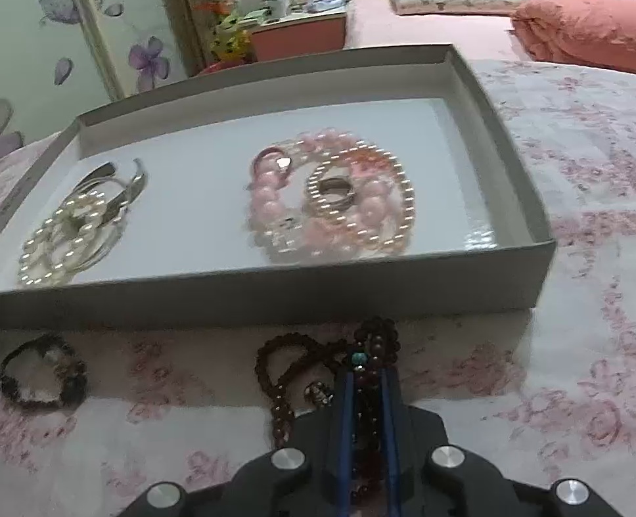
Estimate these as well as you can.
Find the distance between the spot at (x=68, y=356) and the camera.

160 mm

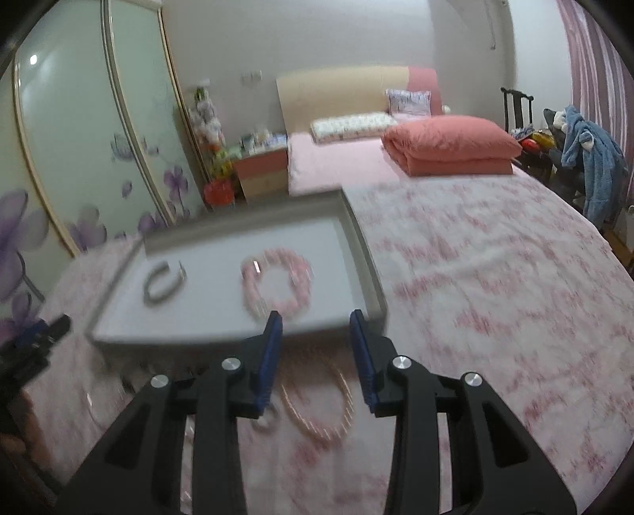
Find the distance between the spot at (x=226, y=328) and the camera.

209 mm

